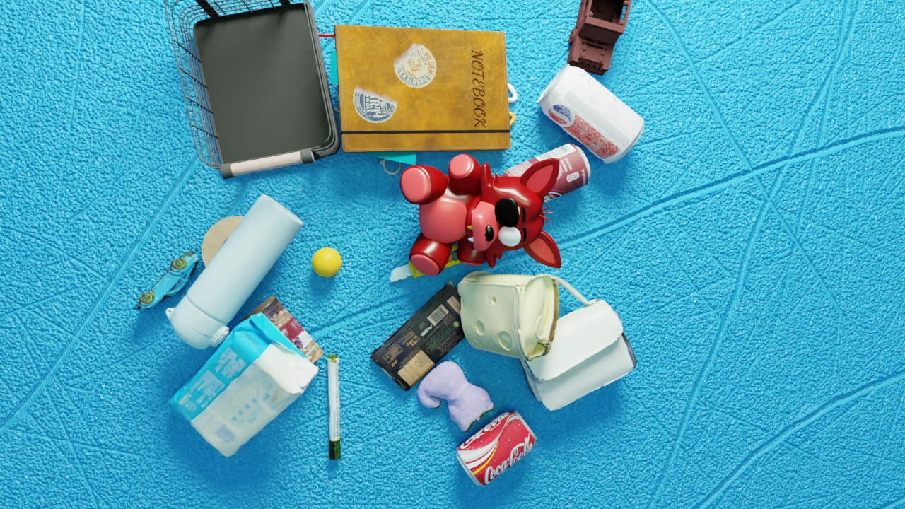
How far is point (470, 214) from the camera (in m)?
0.780
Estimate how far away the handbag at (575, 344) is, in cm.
90.8
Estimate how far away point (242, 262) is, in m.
0.794
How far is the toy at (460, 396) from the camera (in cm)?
91.4
